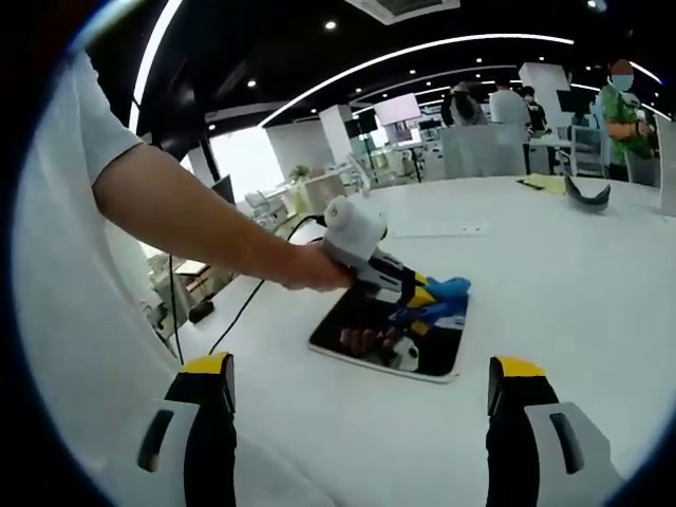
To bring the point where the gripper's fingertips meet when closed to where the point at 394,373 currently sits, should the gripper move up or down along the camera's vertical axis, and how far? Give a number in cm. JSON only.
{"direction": "down", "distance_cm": 8.7}

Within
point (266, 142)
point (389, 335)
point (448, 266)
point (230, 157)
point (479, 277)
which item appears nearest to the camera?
point (389, 335)

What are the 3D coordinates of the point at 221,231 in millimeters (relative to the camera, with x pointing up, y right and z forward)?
(28, -138, 204)

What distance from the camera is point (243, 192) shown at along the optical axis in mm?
4322

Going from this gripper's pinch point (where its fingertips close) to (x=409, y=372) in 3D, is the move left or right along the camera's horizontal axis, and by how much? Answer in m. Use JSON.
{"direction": "right", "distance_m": 0.058}

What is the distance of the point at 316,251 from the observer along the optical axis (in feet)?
0.93

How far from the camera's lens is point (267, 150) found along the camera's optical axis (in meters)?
4.72

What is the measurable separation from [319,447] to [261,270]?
220 millimetres

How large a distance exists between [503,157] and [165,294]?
288.0cm

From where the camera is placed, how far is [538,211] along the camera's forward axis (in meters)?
0.45

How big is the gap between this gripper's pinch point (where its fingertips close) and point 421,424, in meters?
0.14

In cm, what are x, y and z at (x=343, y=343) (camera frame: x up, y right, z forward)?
(-12.7, -1.3, 31.6)

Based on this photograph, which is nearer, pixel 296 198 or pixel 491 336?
pixel 491 336

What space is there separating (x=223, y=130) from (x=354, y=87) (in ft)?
10.68

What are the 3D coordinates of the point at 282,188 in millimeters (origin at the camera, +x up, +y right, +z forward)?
(1462, -1452, 4321)

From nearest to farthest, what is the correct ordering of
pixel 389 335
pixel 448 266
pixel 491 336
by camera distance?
pixel 491 336 → pixel 389 335 → pixel 448 266

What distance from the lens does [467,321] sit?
27.6cm

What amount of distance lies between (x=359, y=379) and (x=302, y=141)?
634.0 centimetres

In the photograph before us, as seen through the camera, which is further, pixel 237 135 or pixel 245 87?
pixel 237 135

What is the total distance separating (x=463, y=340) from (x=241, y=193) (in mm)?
5015

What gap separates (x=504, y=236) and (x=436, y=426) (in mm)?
423

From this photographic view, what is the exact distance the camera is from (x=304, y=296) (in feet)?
1.56

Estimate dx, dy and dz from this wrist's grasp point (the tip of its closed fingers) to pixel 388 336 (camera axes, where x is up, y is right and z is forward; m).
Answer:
(-0.056, 0.040, 0.174)

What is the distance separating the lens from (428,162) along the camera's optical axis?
257.4cm

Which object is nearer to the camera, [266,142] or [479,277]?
[479,277]

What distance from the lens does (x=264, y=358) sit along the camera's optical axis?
33.5 cm

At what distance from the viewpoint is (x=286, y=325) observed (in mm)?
401
